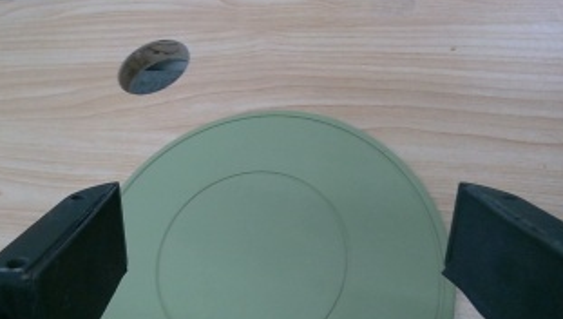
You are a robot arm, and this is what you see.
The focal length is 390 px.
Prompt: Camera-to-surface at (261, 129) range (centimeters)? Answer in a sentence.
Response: The range from the camera to the surface at (261, 129) is 20.7 cm.

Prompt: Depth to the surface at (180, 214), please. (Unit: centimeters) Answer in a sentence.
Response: The surface at (180, 214) lies at roughly 18.4 cm from the camera.

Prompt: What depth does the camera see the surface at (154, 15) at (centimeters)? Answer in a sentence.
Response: The surface at (154, 15) sits 28.9 cm from the camera.

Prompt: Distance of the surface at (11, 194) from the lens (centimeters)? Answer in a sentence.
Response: Judging by eye, the surface at (11, 194) is 21.4 cm from the camera.

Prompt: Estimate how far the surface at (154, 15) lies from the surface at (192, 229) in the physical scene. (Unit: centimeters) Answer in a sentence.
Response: The surface at (154, 15) lies at a distance from the surface at (192, 229) of about 18.5 cm.

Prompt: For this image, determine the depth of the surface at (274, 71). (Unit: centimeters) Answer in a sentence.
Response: The camera depth at the surface at (274, 71) is 23.5 cm.

